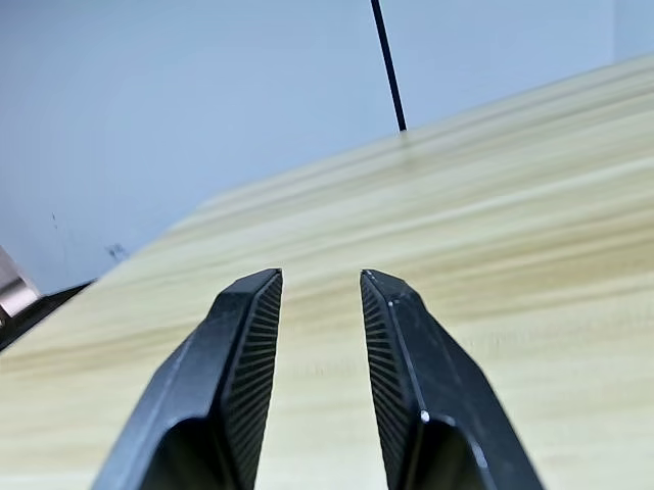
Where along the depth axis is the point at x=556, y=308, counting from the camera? approx. 14.3 centimetres
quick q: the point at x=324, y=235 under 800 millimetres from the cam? yes
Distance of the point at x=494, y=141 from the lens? approx. 42.5 centimetres
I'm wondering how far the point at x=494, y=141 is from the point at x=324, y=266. approx. 33.2 centimetres
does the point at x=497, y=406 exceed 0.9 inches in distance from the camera yes
